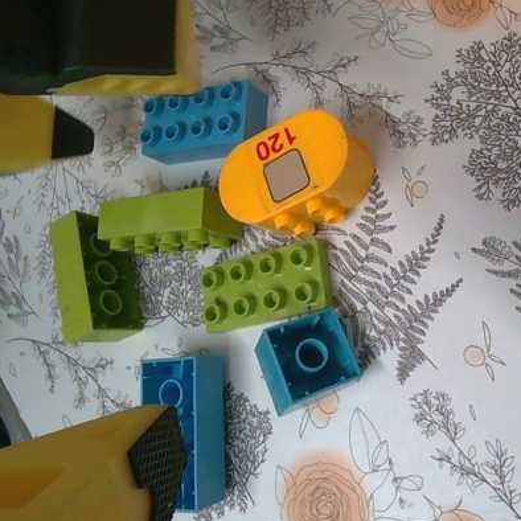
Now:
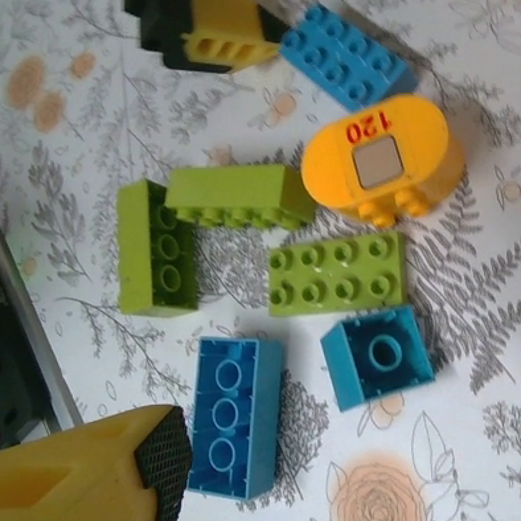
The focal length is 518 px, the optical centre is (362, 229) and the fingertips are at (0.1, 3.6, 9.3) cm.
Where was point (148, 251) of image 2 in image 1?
[84, 278]
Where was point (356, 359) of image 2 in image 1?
[283, 363]
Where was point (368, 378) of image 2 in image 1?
[296, 381]
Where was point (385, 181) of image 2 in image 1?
[295, 193]
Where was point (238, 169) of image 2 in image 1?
[164, 195]
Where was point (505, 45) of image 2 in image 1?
[402, 51]
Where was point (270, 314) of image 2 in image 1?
[208, 330]
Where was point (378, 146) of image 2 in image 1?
[286, 160]
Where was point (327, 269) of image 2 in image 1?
[255, 281]
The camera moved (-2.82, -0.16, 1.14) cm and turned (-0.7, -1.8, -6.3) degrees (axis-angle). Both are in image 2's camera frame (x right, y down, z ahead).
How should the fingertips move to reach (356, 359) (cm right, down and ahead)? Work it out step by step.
Same point in image 1: (283, 363)
Lens distortion: small
Corrected for the turn = (283, 363) rotated by (0.7, 1.8, 6.3) degrees = (286, 347)
Shift in x = 286 - 356 = -70 px
Pixels from centre = 286 - 362 = -76 px
Depth = (focal length * move right - pixels from centre * move ahead) / shift = (518 * (-2.82) - (-76) * 1.14) / (-70) = (-1460.76 - (-86.64)) / (-70) = -1374.12 / (-70) = 19.6 cm
Right of the camera = (x - centre x) * depth / focal length = (356 - 362) * 19.6 / 518 = -0.2 cm
Down from the camera = (y - centre y) * depth / focal length = (359 - 229) * 19.6 / 518 = 4.9 cm
Offset = (right, down, depth) - fingertips = (-0.2, 4.9, 19.6) - (0.1, 3.6, 9.3) = (-0.3, 1.3, 10.3) cm
If I closed now, would that point be between the fingertips? no
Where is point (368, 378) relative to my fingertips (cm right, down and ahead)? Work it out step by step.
Same point in image 1: (296, 381)
Lens distortion: small
Corrected for the turn = (296, 381) rotated by (0.7, 1.8, 6.3) degrees = (297, 366)
Shift in x = 297 - 368 = -71 px
Pixels from centre = 297 - 362 = -65 px
Depth = (focal length * move right - pixels from centre * move ahead) / shift = (518 * (-2.82) - (-65) * 1.14) / (-71) = (-1460.76 - (-74.1)) / (-71) = -1386.66 / (-71) = 19.5 cm
Right of the camera = (x - centre x) * depth / focal length = (368 - 362) * 19.5 / 518 = 0.2 cm
Down from the camera = (y - centre y) * depth / focal length = (378 - 229) * 19.5 / 518 = 5.6 cm
Offset = (right, down, depth) - fingertips = (0.2, 5.6, 19.5) - (0.1, 3.6, 9.3) = (0.1, 2.0, 10.2) cm
If I closed now, would that point be between the fingertips? no
